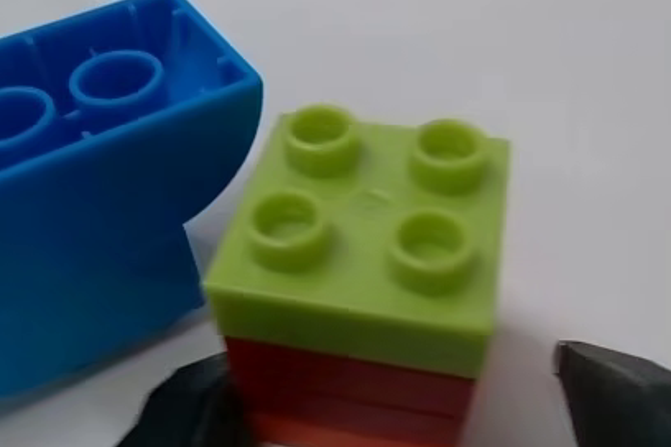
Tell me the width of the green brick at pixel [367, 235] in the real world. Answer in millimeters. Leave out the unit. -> 31
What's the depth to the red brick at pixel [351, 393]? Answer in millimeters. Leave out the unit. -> 83
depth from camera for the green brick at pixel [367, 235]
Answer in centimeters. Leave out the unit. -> 7.7
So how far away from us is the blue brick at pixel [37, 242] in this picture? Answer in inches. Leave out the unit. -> 3.3
